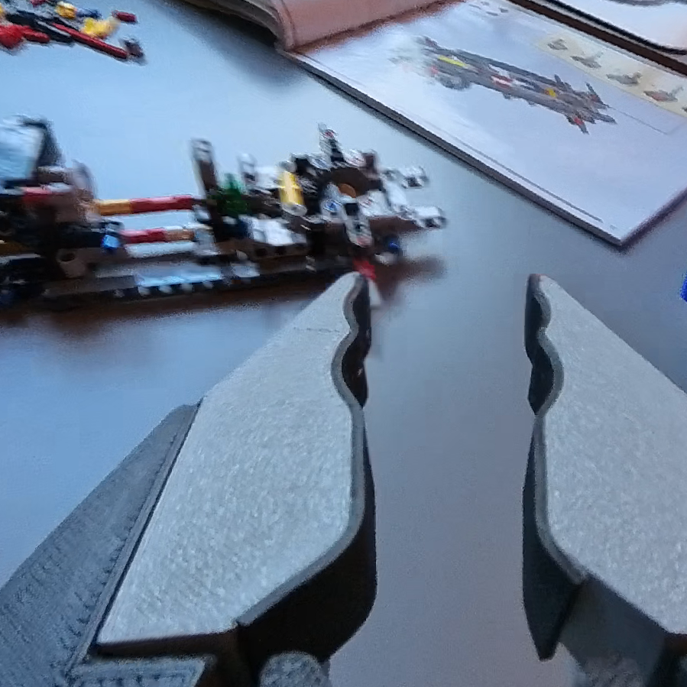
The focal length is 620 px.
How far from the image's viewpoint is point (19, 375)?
0.25 m

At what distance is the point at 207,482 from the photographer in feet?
0.28

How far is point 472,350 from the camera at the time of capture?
0.815ft

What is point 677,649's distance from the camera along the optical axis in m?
0.06

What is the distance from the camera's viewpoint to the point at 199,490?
8.4 centimetres

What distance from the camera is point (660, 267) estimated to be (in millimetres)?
278

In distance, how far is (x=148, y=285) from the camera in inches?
10.47

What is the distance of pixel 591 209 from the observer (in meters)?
0.30
